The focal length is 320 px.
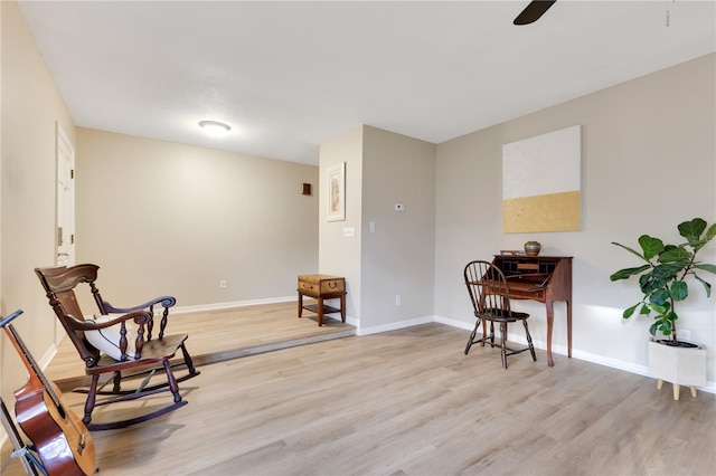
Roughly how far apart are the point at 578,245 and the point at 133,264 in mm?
5317

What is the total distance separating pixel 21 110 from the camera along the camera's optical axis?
2039 millimetres

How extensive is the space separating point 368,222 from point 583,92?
249 cm

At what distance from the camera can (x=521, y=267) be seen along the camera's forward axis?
3.28m

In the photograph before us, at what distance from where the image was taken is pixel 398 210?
4148 mm

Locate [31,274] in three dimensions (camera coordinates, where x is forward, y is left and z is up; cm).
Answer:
(224, 231, -26)

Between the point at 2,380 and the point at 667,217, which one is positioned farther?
the point at 667,217

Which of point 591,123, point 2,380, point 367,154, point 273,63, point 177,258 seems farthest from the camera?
point 177,258

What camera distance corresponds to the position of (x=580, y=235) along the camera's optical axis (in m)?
3.07

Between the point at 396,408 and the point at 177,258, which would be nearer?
the point at 396,408

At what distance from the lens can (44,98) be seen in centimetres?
254

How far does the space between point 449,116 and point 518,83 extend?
858mm

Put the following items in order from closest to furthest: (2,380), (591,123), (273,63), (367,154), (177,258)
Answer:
1. (2,380)
2. (273,63)
3. (591,123)
4. (367,154)
5. (177,258)

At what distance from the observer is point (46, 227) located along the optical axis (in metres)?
2.59

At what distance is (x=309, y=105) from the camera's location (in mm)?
3316

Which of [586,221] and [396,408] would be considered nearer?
[396,408]

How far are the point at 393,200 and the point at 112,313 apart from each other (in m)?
3.08

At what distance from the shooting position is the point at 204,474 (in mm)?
1516

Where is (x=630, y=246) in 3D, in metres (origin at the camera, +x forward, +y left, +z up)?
(2.74, -2.37, -0.07)

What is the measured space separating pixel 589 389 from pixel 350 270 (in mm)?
2549

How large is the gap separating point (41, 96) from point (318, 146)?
2.97 m

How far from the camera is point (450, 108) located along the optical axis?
3.38 metres

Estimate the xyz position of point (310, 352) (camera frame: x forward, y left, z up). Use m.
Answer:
(3.21, 0.48, -1.17)
